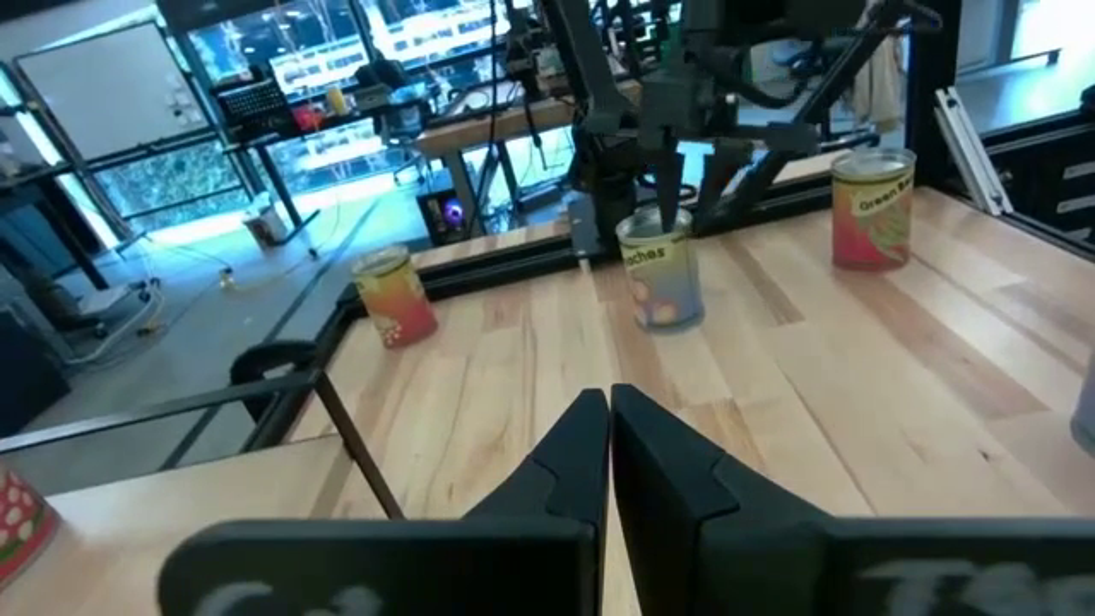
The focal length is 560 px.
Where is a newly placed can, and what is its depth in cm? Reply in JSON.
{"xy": [873, 171], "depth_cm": 47.7}
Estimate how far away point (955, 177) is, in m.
0.620
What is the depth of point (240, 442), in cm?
203.7
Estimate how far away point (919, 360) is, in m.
0.408
